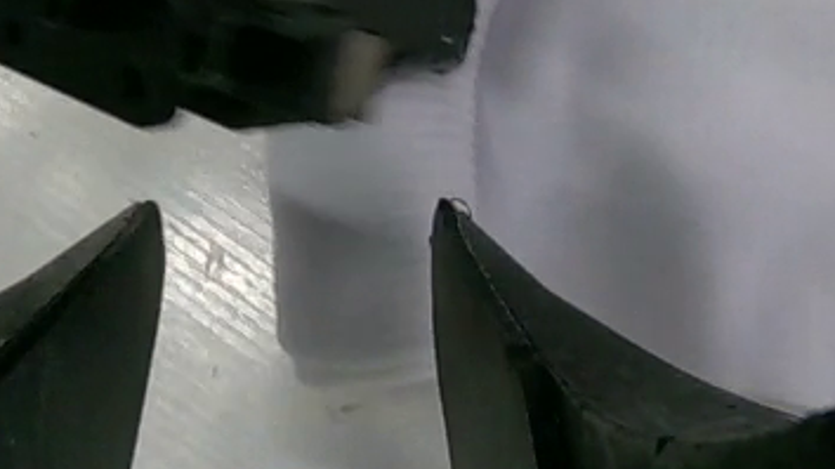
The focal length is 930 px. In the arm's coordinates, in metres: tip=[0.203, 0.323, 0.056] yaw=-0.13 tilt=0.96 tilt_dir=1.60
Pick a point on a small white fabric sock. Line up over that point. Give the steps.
Small white fabric sock: pixel (786, 170)
Spot straight below the gripper: (346, 222)
Gap right in the picture: about 0.084 m
Gap up in the picture: about 0.010 m
Picture right, in the arm's axes = (cos(yaw), sin(yaw)) = (cos(-0.13), sin(-0.13)) = (0.992, -0.130)
Picture up, in the arm's axes = (-sin(yaw), cos(yaw)) = (0.130, 0.992)
Move = gap right * picture right + gap up * picture up = 0.084 * (0.992, -0.130) + 0.010 * (0.130, 0.992) = (0.085, -0.001) m
New position = tip + move = (0.203, 0.323) + (0.085, -0.001) = (0.288, 0.322) m
Length of the move = sqrt(0.085^2 + (-0.001)^2) = 0.085 m
Lined up before the move (within 0.02 m)? 0.085 >= 0.02, so no
